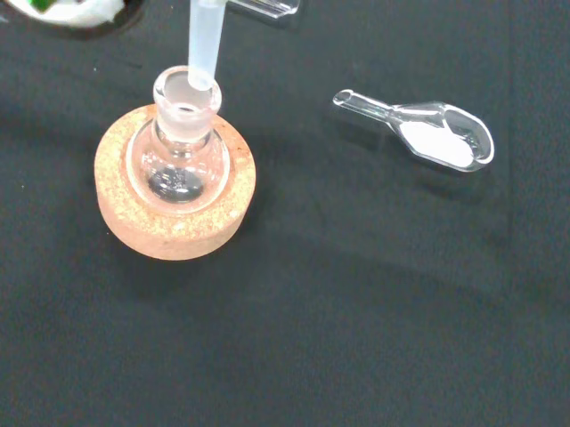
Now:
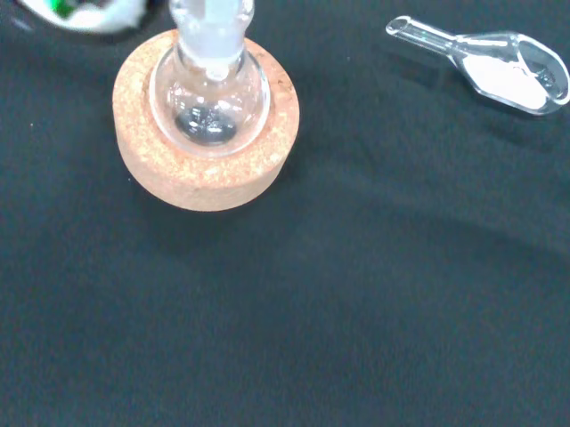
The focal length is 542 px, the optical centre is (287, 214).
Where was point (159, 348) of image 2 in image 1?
[132, 382]
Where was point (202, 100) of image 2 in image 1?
[171, 167]
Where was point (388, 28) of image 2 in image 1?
[335, 99]
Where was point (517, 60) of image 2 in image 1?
[443, 126]
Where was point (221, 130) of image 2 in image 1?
[187, 190]
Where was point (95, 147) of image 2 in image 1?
[78, 205]
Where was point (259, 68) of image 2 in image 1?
[221, 141]
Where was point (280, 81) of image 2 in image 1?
[239, 148]
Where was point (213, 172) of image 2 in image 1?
[180, 227]
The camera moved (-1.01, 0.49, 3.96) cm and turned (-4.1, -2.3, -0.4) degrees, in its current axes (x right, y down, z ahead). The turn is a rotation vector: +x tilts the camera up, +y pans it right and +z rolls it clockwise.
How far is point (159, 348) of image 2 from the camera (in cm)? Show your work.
Same point in image 1: (132, 382)
Lens distortion: small
Without the rotation = (132, 382) rotated by (4.1, 2.3, 0.4) degrees = (157, 338)
Disparity in y = 338 - 348 = -10 px
Pixels from centre = 338 - 214 = 124 px
Depth = (focal length * move down - pixels from centre * move ahead) / disparity = (542 * 0.49 - 124 * 3.96) / (-10) = (265.58 - 491.04) / (-10) = -225.46 / (-10) = 22.5 cm
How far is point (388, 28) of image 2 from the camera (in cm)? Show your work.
Same point in image 1: (335, 99)
Lens distortion: small
Without the rotation = (335, 99) rotated by (4.1, 2.3, 0.4) degrees = (359, 58)
Disparity in y = 58 - 28 = 30 px
Pixels from centre = 58 - 214 = -156 px
Depth = (focal length * move down - pixels from centre * move ahead) / disparity = (542 * 0.49 - (-156) * 3.96) / 30 = (265.58 - (-617.76)) / 30 = 883.34 / 30 = 29.4 cm
